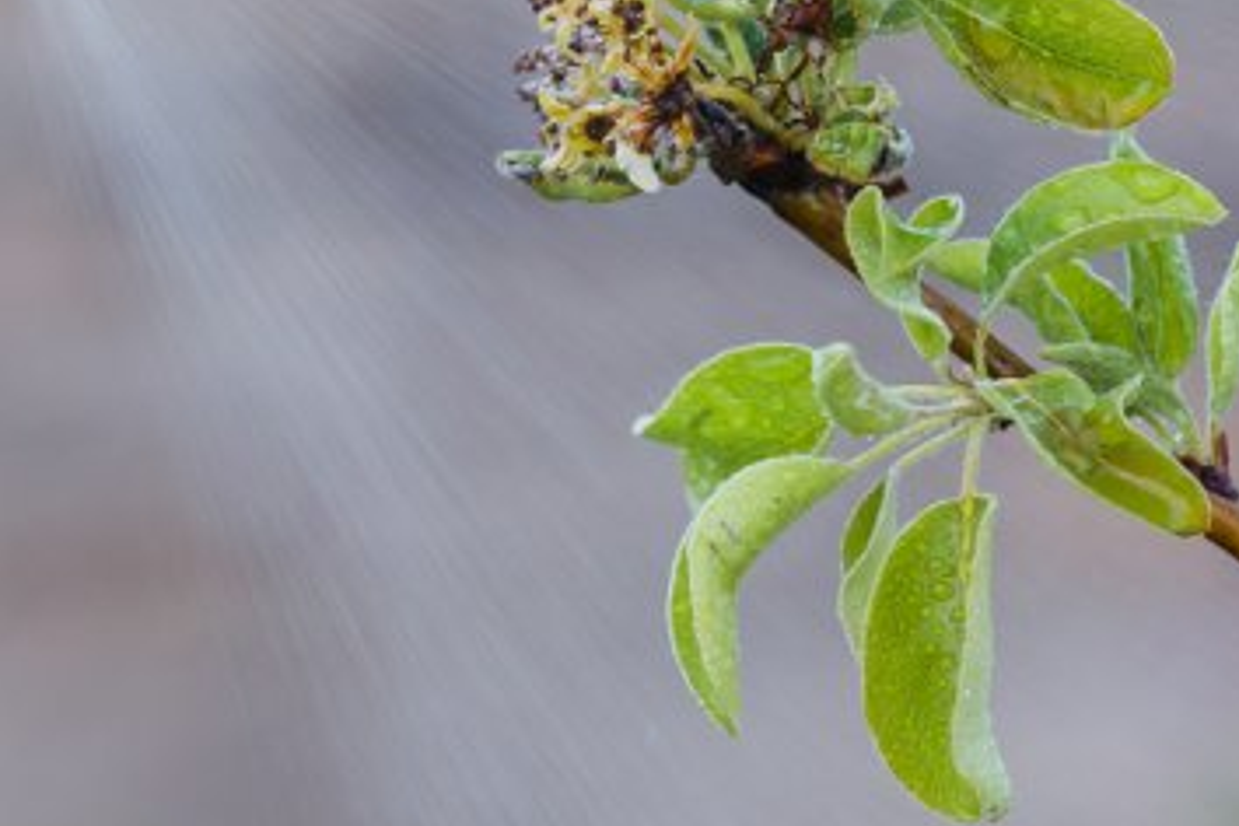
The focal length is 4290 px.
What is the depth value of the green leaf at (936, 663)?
40.0 centimetres.
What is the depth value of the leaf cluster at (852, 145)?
40.1 centimetres.
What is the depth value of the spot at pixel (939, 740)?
39.9 centimetres.
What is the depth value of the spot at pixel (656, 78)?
40.4 centimetres.
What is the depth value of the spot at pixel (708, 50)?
41.0 centimetres.
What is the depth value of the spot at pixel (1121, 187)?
39.1 centimetres.
